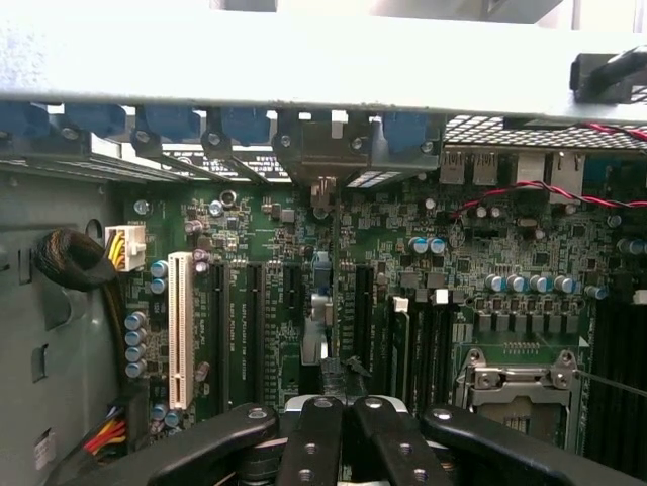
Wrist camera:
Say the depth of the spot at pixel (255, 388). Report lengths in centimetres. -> Approx. 23.0 cm.
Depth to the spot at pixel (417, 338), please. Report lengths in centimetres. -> Approx. 22.7 cm.
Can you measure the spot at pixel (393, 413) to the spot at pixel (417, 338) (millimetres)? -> Approx. 130 mm.
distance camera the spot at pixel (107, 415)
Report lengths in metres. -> Approx. 0.205 m.
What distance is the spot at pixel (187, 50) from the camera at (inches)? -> Approx. 2.8 in.
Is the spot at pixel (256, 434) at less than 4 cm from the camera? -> Nope.
